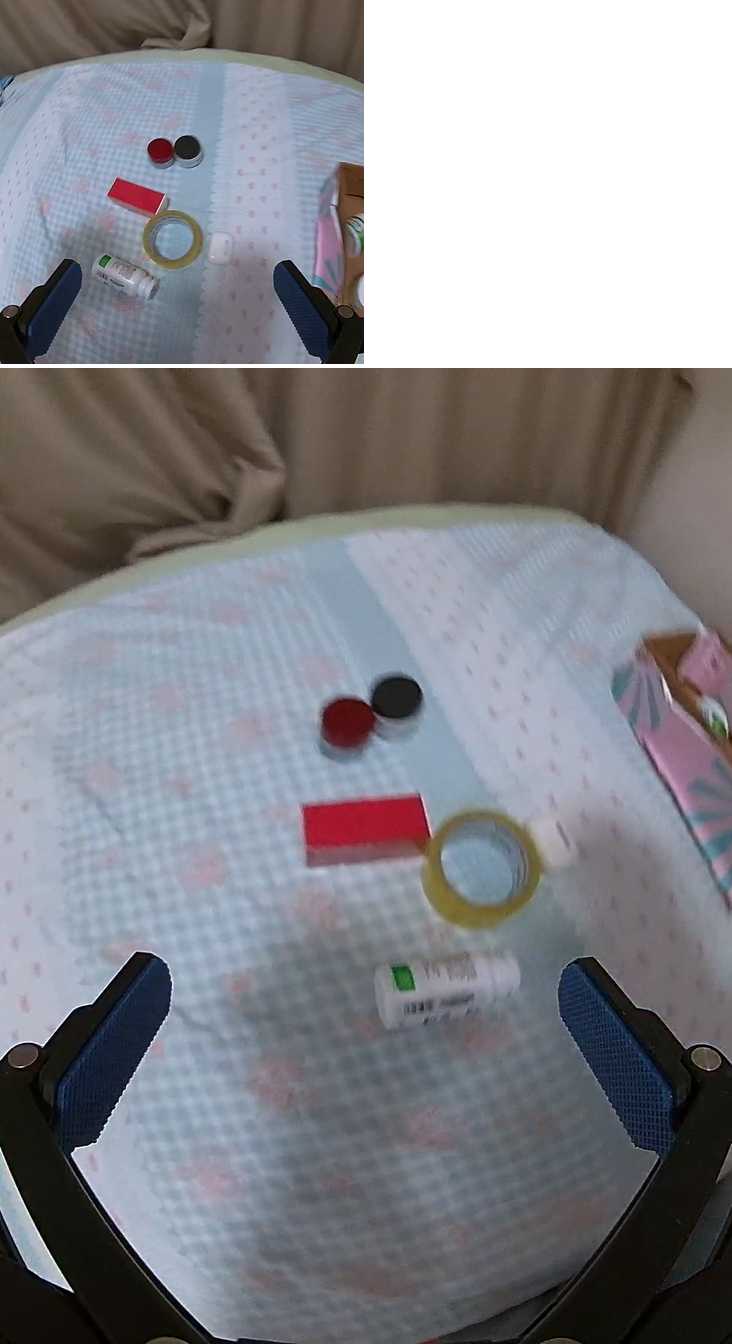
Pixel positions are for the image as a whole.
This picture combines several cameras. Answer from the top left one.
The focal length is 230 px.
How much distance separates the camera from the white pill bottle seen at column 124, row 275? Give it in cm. Around 34.8 centimeters
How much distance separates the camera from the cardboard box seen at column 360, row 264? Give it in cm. Around 31.7 centimeters
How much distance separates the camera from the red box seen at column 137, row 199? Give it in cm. Around 40.9 centimeters
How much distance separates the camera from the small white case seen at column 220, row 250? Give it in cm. Around 37.9 centimeters
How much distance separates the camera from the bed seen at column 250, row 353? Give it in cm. Around 29.6 centimeters
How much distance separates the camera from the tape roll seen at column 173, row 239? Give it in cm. Around 40.4 centimeters
